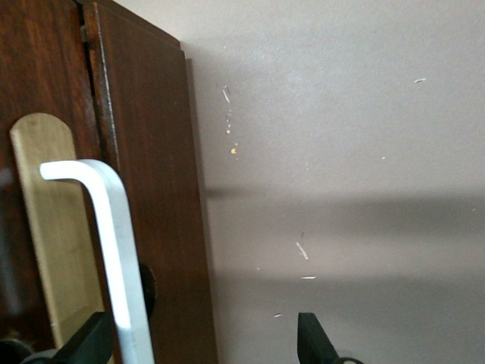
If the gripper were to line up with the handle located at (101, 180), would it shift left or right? Left
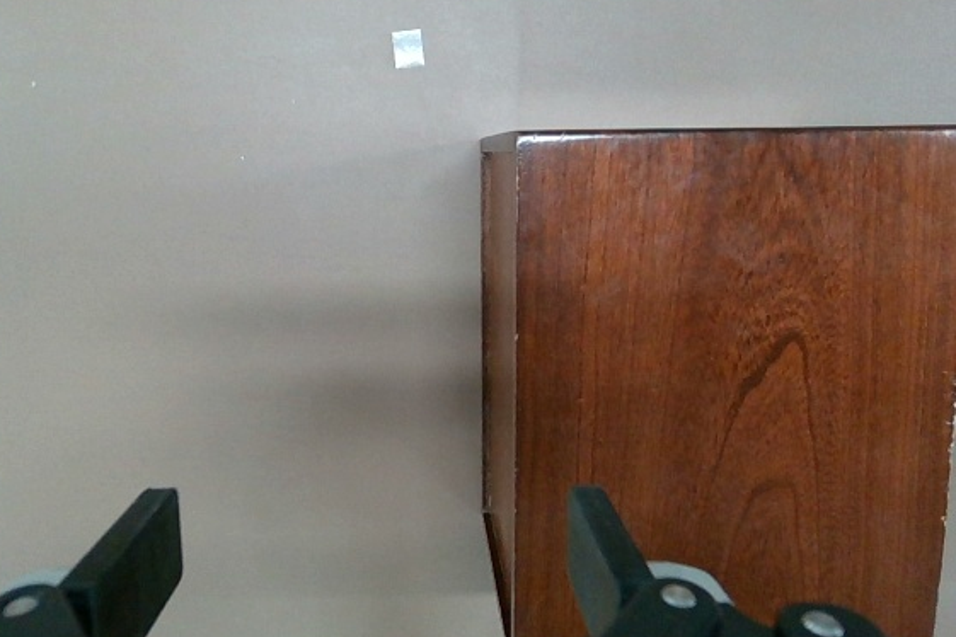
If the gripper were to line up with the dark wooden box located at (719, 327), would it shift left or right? Right
